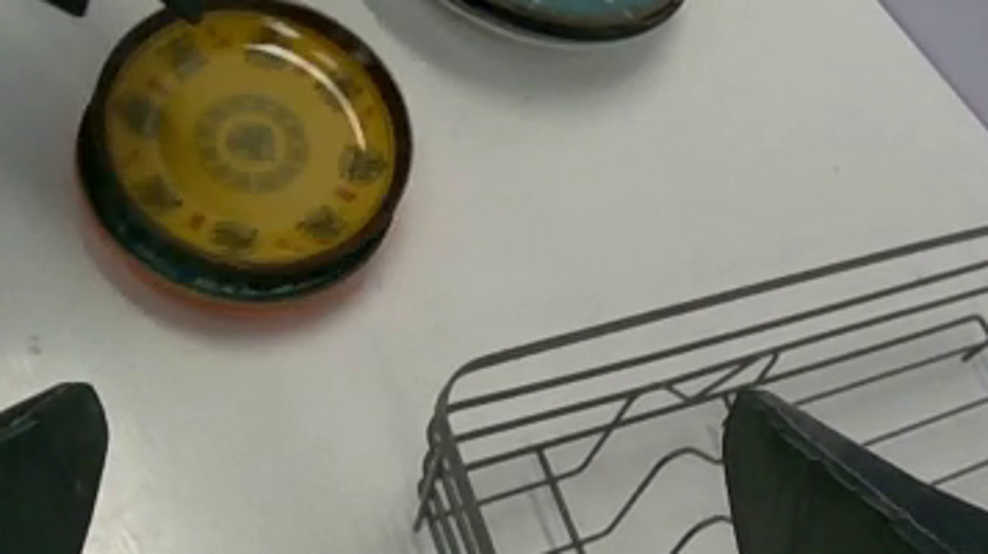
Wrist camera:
- Sorting the image centre and the mustard-yellow plate at (244, 131) by x descending, which comes first, the object or the centre?
- the centre
- Turning the image 90 degrees counterclockwise, in which half would the mustard-yellow plate at (244, 131) land, bottom or top?
- bottom
